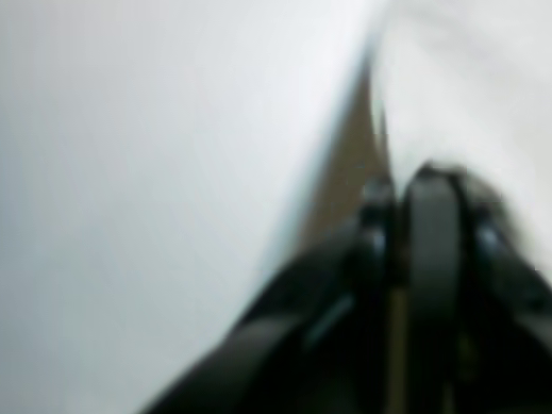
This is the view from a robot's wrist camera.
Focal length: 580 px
Q1. Judging from the image, how far is the point at (x=110, y=163) from the point at (x=130, y=62)?
a) 6 millimeters
b) 20 millimeters
c) 11 millimeters
d) 37 millimeters
A1. d

Q2. So how far away from us is the point at (x=130, y=62) in this picture?
a) 218 millimeters
b) 150 millimeters
c) 103 millimeters
A2. a

Q3. Give the depth of the point at (x=87, y=391) relative to the camera.
a) 191 millimeters
b) 105 millimeters
c) 58 millimeters
A3. a

